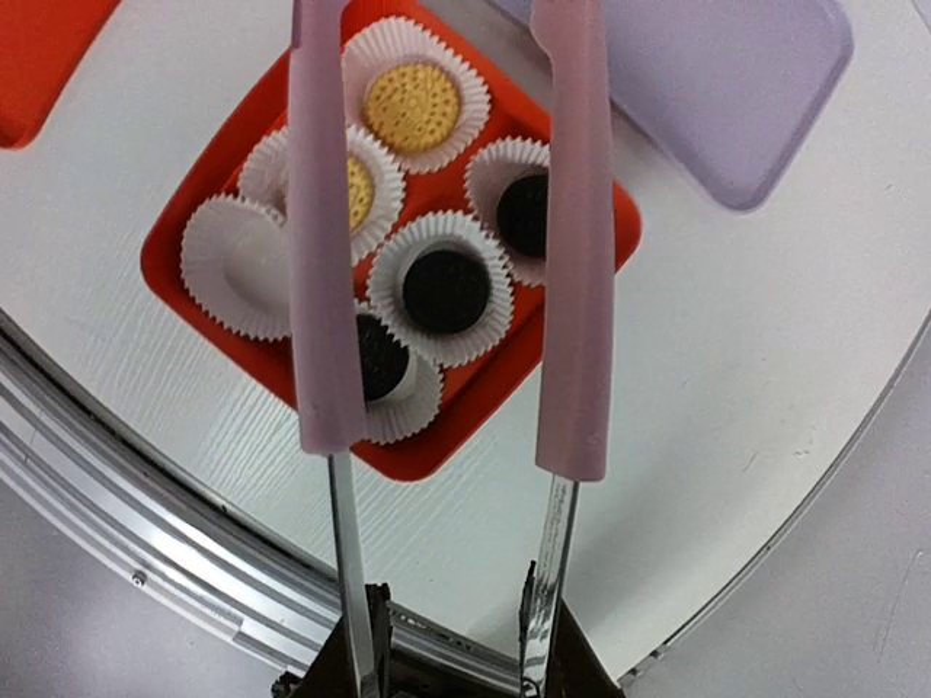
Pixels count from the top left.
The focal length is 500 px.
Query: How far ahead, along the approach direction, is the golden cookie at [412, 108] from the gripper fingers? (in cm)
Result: Approximately 20.7 centimeters.
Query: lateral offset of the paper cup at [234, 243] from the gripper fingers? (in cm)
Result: 11.9 centimeters left.
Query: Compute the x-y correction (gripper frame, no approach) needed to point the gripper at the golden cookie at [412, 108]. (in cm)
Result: 1.9 centimeters left; 9.5 centimeters up.
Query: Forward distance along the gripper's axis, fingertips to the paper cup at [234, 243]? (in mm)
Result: Approximately 196 millimeters.
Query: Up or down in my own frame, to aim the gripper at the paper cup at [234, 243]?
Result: Up.
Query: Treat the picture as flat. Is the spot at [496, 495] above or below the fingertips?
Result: Above.
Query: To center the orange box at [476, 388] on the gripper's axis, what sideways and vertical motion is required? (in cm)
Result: 1.4 centimeters right; 5.1 centimeters down.
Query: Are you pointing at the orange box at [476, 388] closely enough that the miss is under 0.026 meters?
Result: No.
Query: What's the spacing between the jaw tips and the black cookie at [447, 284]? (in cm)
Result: Approximately 19.1 centimeters.
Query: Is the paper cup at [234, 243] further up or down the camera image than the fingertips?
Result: Up.
